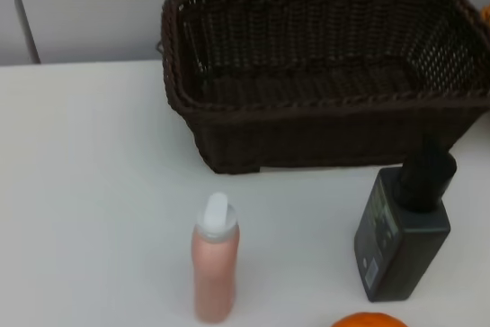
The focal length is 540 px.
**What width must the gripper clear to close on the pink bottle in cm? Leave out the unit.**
3.1

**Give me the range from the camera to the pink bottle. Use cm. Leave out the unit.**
35.7

